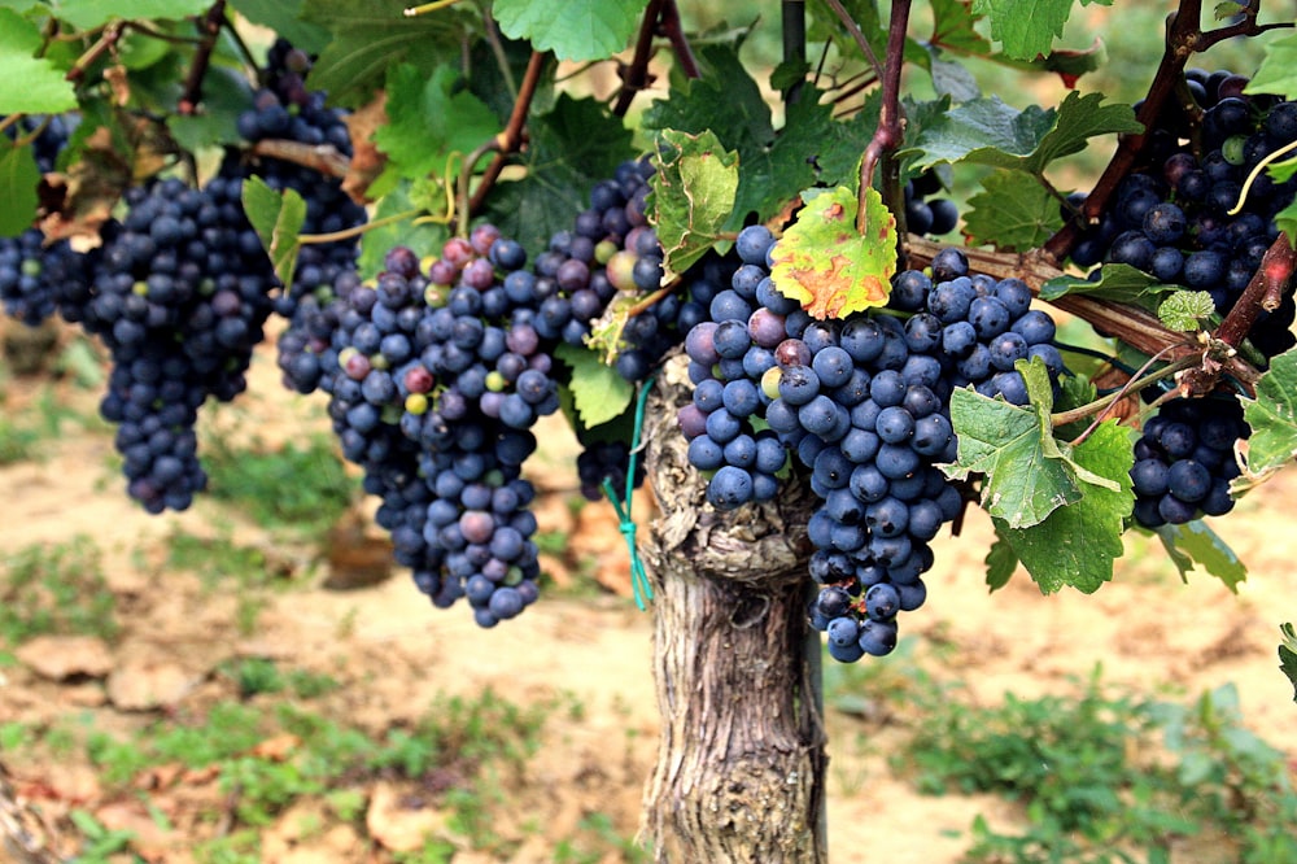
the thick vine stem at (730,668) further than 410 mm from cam yep
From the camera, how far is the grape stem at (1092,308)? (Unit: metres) I'd say 0.631 m.
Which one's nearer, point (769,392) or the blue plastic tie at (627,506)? Point (769,392) is nearer the lens.
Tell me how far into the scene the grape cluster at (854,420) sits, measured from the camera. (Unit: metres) Around 0.604 m.
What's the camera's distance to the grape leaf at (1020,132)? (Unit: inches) Its depth is about 25.3 in.
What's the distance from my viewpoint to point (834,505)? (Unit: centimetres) That's 61.5 cm.
